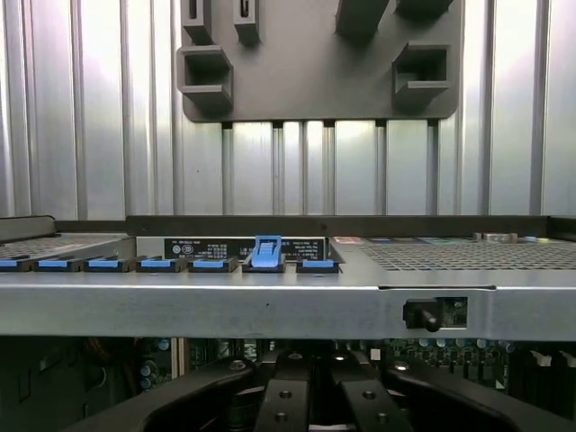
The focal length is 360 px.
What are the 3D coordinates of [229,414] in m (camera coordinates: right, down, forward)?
(-0.016, 0.054, 0.097)

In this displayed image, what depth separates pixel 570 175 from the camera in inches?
10.53

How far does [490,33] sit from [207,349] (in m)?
0.323

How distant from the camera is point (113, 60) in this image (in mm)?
283

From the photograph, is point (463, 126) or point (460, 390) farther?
point (463, 126)

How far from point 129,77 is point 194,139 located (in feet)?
0.240

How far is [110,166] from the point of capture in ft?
0.936

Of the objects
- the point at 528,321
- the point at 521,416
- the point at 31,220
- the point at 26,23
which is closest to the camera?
the point at 521,416

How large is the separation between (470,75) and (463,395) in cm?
26.0

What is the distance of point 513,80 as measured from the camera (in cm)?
26.8

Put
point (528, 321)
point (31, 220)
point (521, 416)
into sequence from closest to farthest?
point (521, 416), point (528, 321), point (31, 220)

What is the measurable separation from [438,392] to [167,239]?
222 millimetres

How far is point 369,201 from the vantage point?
0.276 m

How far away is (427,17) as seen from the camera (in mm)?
265

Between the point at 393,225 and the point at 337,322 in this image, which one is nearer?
the point at 337,322

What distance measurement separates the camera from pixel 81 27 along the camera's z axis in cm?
28.3

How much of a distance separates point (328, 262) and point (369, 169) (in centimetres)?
16.1

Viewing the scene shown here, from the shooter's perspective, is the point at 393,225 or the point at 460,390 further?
the point at 393,225

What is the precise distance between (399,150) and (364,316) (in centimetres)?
19.5

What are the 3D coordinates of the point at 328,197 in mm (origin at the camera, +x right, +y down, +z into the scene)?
(32, -18, 278)

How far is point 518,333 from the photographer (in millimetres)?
108

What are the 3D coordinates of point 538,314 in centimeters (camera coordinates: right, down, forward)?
(7.7, 2.9, 10.7)

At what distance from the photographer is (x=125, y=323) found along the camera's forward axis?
0.370 ft
